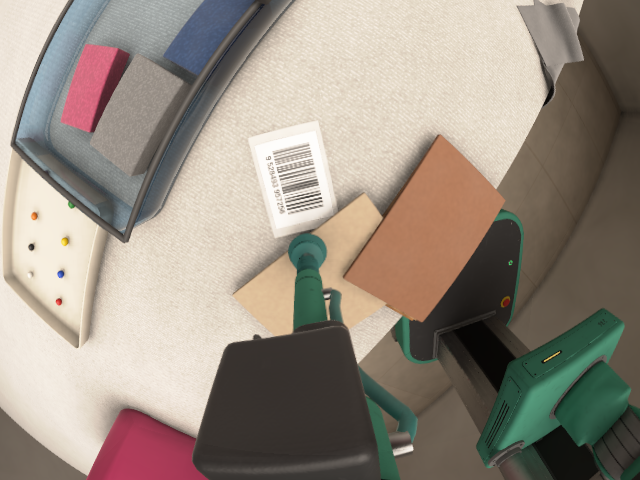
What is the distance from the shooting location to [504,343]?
0.71 metres

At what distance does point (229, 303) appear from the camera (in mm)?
258

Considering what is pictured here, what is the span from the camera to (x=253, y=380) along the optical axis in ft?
0.16

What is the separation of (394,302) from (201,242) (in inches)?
7.35

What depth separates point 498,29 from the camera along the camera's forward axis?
0.18 m

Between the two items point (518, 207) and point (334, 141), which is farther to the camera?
point (518, 207)

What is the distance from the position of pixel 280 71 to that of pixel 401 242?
17.7 cm

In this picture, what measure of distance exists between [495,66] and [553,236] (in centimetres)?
139.0

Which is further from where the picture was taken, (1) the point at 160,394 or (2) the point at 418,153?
(1) the point at 160,394

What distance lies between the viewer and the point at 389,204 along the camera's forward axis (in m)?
0.24

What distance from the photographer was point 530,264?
44.13 inches

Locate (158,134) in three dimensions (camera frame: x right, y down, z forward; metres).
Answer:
(-0.133, -0.087, 0.187)

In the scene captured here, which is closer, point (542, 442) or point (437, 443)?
point (542, 442)

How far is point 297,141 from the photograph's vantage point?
21.2 centimetres

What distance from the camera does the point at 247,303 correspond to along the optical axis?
244 millimetres

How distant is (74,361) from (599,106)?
91.20 inches

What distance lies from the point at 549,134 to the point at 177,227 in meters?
1.48

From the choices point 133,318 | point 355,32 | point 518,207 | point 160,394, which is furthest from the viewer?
point 518,207

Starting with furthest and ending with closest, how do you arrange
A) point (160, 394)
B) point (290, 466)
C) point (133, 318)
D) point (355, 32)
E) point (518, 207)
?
point (518, 207)
point (160, 394)
point (133, 318)
point (355, 32)
point (290, 466)

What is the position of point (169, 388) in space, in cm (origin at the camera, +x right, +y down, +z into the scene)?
(-20.6, 20.3, 29.8)

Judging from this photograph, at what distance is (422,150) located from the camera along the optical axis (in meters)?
0.22

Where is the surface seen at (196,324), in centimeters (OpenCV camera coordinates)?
(-13.3, 9.1, 26.5)

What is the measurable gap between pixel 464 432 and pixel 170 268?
158.8cm
